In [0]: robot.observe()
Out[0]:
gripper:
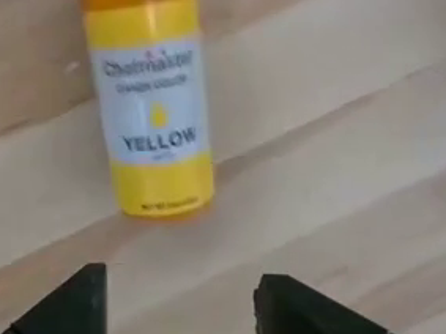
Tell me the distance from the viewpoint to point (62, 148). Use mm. 177 millimeters.
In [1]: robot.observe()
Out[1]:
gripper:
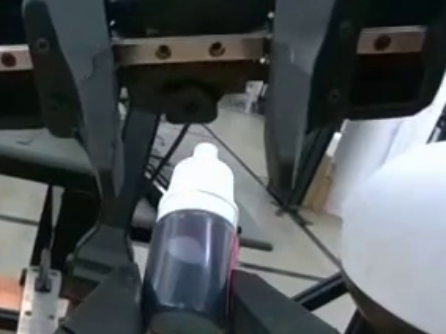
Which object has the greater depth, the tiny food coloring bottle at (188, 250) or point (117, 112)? Point (117, 112).
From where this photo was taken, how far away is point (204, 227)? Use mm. 102 millimeters.
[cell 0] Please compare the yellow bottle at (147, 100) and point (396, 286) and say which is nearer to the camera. The yellow bottle at (147, 100).
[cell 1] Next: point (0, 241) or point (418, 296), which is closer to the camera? Point (418, 296).
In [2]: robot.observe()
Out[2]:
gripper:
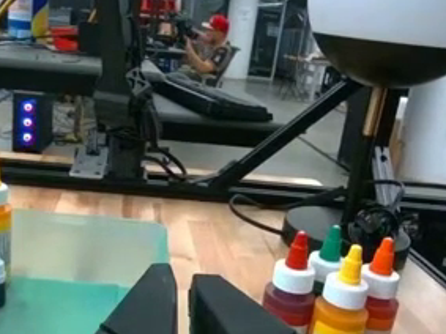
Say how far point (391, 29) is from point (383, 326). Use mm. 417 millimeters.
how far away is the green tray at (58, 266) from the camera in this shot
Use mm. 562 millimeters.
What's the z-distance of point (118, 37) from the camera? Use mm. 671 millimeters.
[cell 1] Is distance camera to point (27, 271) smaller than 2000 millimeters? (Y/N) Y.
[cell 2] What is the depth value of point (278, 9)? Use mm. 4579 millimeters.
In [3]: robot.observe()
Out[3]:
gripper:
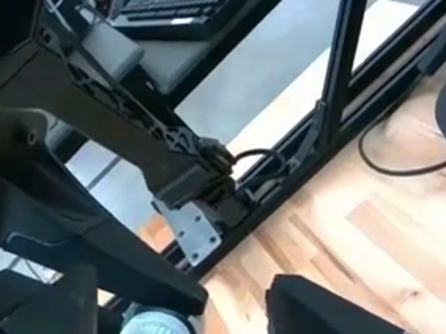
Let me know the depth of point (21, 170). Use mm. 143 millimeters.
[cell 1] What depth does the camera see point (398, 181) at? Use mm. 487 millimeters.
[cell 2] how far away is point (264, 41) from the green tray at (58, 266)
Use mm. 4293 millimeters.
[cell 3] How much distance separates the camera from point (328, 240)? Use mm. 571 millimeters.
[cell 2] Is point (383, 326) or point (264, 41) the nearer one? Point (383, 326).
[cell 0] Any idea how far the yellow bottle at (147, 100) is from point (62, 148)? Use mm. 48 millimeters.
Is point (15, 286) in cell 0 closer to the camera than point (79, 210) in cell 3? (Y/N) N.
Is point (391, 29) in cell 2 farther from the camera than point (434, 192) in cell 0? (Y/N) Y.
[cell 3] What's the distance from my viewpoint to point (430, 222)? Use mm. 515 millimeters.
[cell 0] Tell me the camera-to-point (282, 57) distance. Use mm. 194 millimeters.
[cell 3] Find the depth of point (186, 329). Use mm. 117 millimeters.
